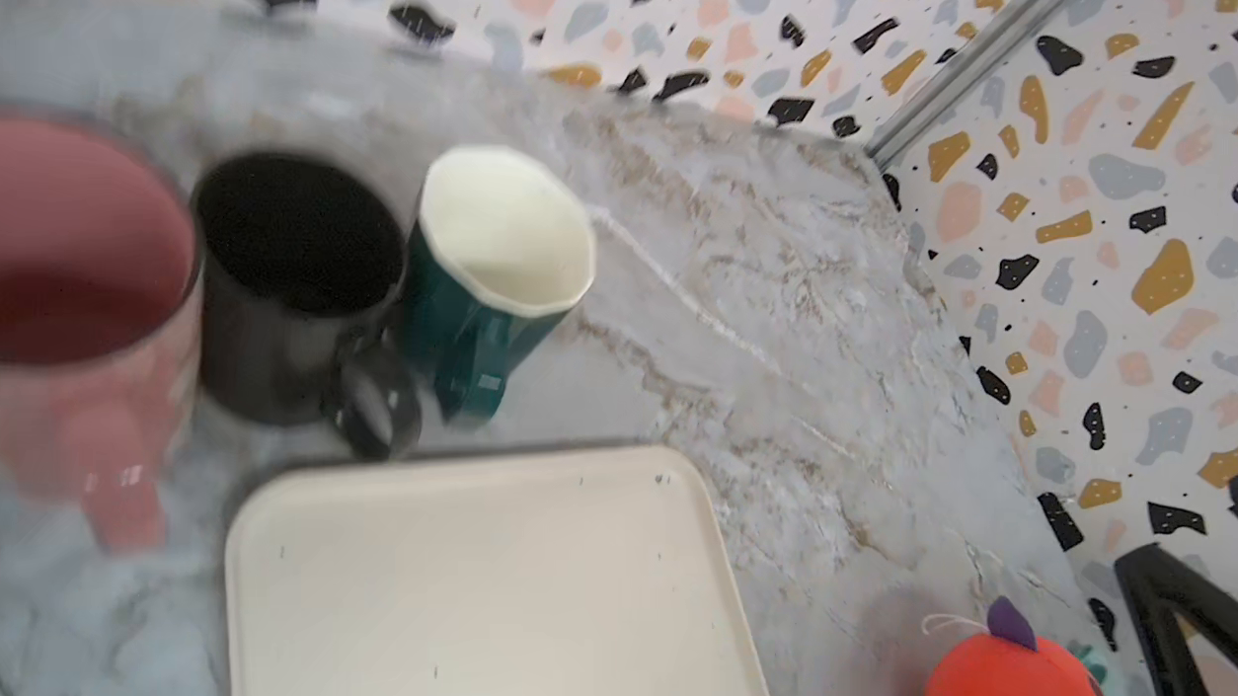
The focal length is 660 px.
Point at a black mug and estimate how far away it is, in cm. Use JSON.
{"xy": [304, 241], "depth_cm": 31.0}
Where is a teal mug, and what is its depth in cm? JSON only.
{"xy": [502, 266], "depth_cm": 34.8}
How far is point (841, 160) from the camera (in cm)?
72.6
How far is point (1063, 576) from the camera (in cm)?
61.5
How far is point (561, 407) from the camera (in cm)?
41.3
